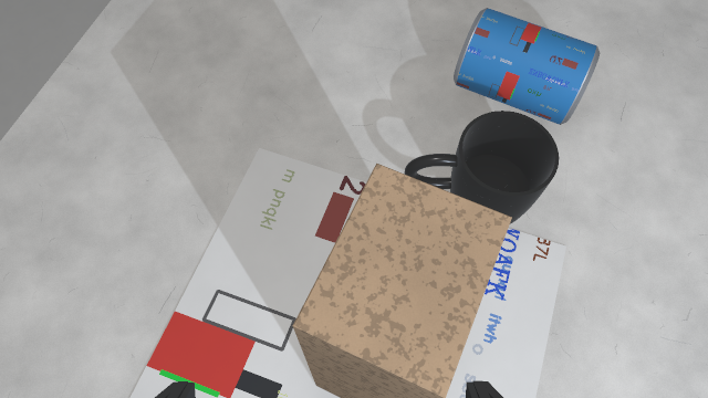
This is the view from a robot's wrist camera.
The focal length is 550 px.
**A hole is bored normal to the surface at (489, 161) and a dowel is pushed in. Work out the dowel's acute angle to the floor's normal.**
Approx. 0 deg.

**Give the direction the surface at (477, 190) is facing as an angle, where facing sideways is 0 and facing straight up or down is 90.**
Approx. 0 deg.

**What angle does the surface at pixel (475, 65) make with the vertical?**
Approx. 25 deg.

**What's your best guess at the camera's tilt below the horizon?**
Approx. 63 deg.

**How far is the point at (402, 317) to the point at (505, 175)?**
Approx. 272 millimeters.

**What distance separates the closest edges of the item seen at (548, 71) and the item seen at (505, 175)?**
Approx. 41 millimeters.

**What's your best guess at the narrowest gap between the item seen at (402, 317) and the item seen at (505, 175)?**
Approx. 80 millimeters.

